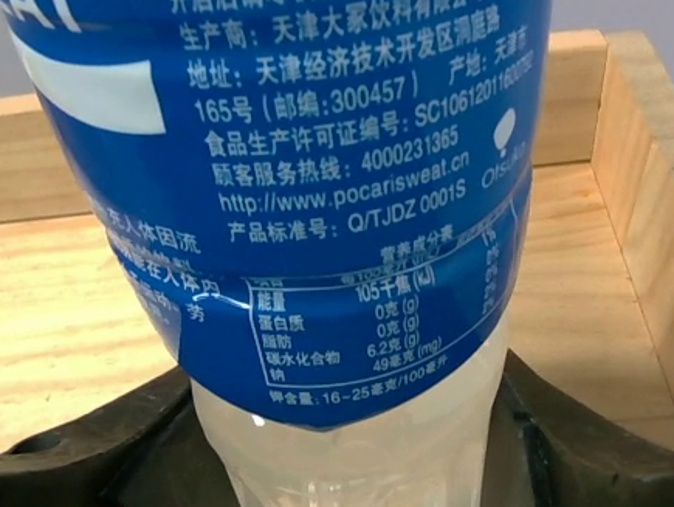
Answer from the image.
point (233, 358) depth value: 3.0in
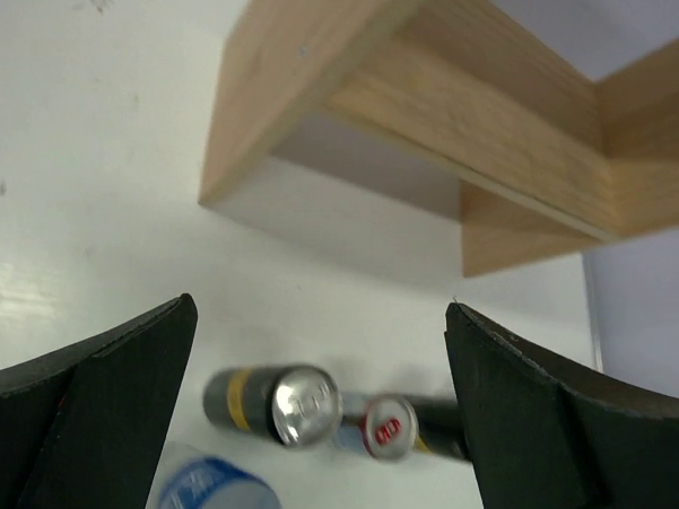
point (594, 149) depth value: 19.0in
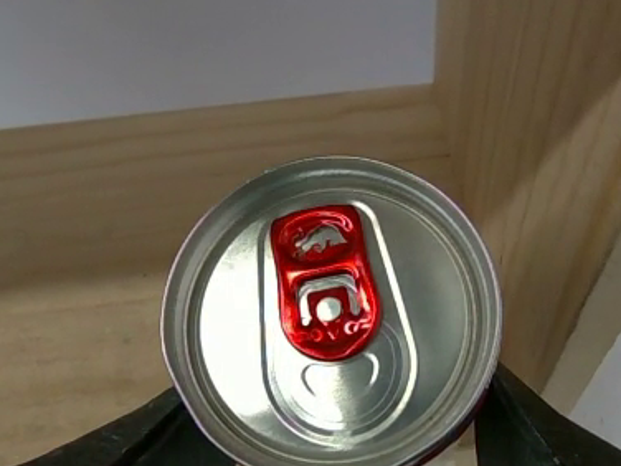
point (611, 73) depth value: 4.8in
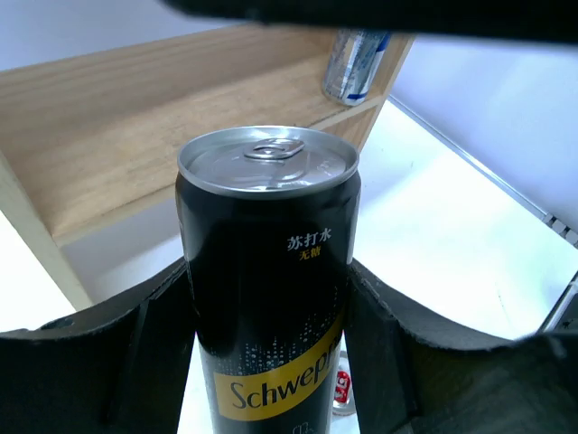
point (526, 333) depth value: 20.5in
